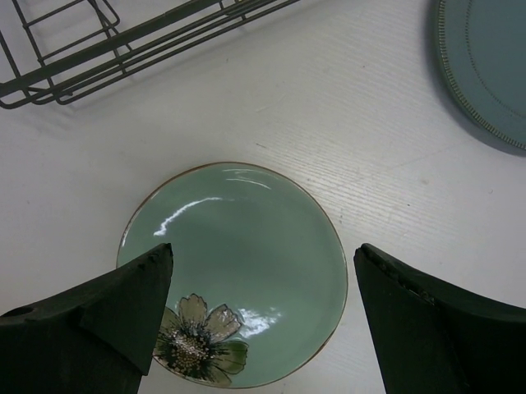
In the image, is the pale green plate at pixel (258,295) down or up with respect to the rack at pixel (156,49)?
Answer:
Down.
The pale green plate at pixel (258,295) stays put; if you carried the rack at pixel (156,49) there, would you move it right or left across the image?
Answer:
Right.
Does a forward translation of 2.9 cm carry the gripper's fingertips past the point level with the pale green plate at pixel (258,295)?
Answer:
No.
